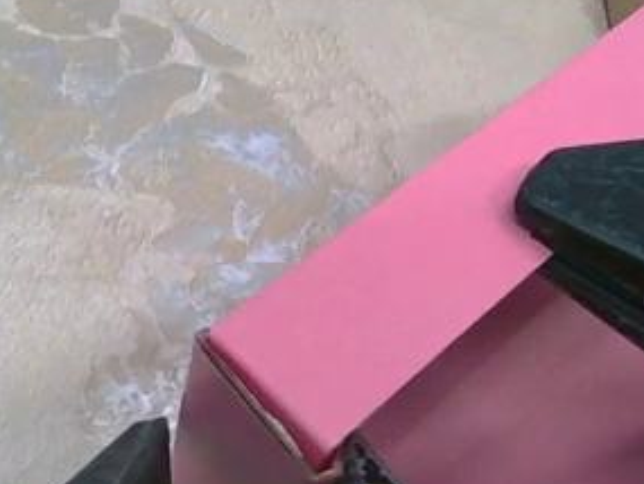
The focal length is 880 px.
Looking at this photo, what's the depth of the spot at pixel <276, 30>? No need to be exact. 26 cm.
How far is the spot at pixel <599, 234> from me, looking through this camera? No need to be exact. 12 cm.
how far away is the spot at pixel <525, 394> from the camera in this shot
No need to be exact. 21 cm.
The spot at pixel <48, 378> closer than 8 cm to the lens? Nope.
